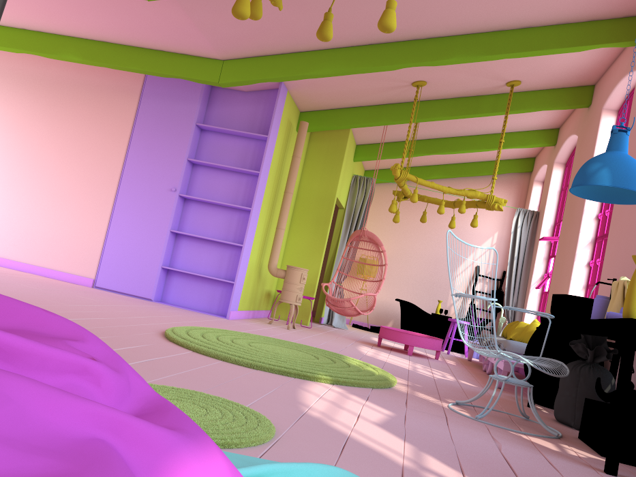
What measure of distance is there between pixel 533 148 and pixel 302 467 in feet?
35.4

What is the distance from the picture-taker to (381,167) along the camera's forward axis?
41.1 feet

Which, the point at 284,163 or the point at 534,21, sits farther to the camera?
the point at 284,163

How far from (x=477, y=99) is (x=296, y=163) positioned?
2.70 meters

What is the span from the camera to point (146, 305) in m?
6.89

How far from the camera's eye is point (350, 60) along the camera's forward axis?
6.72 metres

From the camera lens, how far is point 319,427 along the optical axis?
2757 millimetres

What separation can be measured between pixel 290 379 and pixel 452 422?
3.42 ft

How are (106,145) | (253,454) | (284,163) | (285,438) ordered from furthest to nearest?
(284,163) > (106,145) > (285,438) > (253,454)

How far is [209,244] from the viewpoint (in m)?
7.81

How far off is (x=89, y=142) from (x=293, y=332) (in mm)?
3666

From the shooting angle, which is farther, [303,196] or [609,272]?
[303,196]

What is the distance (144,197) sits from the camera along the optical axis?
7.74 metres

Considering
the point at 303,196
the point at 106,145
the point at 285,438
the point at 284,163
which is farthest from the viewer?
the point at 303,196

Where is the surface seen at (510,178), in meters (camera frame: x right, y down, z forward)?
(3.96, -1.23, 12.44)

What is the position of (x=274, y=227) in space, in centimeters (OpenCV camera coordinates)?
(-63, -16, 873)

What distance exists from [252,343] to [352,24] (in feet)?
11.2

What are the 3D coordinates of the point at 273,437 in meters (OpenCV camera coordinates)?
(-0.18, 0.78, 2.38)

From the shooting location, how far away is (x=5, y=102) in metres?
8.24

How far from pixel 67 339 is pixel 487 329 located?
37.3 feet

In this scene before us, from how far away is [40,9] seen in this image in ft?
21.7

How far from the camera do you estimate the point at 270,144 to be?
769cm

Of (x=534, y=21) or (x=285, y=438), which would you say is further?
(x=534, y=21)
